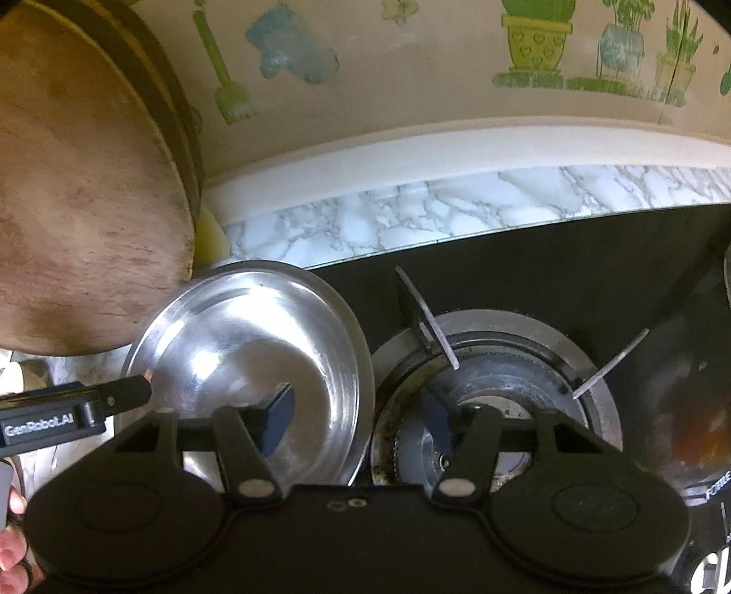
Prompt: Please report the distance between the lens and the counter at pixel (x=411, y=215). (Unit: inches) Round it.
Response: 12 in

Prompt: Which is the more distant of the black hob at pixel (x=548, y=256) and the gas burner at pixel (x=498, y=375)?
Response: the black hob

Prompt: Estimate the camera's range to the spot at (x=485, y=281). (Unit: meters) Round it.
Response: 0.25 m

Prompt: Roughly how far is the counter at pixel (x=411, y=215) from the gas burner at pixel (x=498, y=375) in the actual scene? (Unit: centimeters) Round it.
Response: 18 cm

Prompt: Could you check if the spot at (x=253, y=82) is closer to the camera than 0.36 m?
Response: yes

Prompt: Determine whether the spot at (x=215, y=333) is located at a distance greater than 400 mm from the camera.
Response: no

